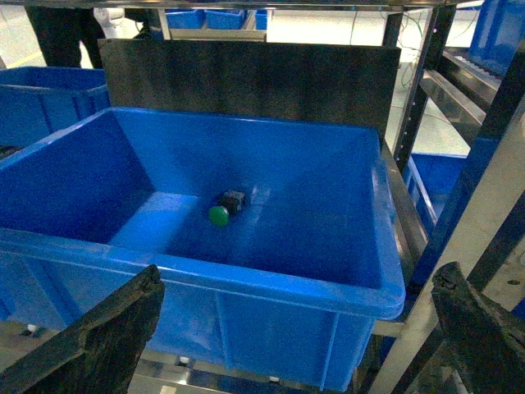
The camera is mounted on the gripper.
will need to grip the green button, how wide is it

The green button: about 4 cm.

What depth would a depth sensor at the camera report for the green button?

About 54 cm.

